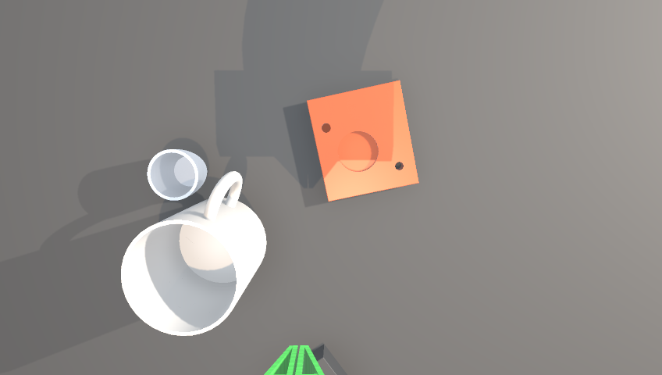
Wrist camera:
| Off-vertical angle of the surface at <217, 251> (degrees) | 90 deg |
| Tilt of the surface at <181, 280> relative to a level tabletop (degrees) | 90 deg |
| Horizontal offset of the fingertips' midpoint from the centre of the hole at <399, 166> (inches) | 3.7 inches |
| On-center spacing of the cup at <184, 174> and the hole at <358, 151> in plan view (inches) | 6.5 inches |
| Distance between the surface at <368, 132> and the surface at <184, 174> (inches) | 7.2 inches |
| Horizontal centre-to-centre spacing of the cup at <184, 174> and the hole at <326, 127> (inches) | 5.6 inches |
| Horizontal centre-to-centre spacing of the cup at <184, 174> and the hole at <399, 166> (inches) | 8.0 inches |
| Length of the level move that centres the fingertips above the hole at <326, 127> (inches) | 3.8 inches |
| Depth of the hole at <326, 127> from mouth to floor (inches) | 0.5 inches |
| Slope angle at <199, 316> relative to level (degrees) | 90 deg |
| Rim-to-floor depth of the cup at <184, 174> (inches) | 1.5 inches |
